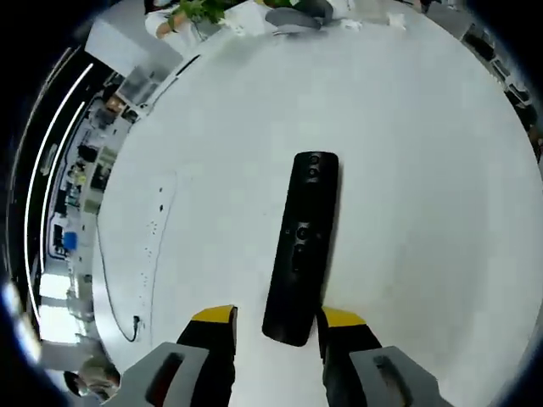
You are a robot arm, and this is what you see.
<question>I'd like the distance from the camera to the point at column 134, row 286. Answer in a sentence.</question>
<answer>The range from the camera to the point at column 134, row 286 is 22.5cm.</answer>
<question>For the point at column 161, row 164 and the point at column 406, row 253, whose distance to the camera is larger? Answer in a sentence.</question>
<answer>Out of the point at column 161, row 164 and the point at column 406, row 253, the one further from the camera is the point at column 161, row 164.</answer>
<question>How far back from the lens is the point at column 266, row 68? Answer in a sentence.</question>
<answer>The camera's distance to the point at column 266, row 68 comes out to 21.3cm.</answer>
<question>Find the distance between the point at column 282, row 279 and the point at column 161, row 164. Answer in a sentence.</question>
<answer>The point at column 161, row 164 lies at a distance from the point at column 282, row 279 of about 27.9cm.</answer>
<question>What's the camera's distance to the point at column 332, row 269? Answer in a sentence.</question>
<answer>In this image, the depth of the point at column 332, row 269 is roughly 12.8cm.</answer>
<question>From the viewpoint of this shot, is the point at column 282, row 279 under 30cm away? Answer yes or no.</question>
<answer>yes</answer>
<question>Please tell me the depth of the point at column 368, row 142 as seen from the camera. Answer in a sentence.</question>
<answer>The distance from the camera to the point at column 368, row 142 is 13.7cm.</answer>
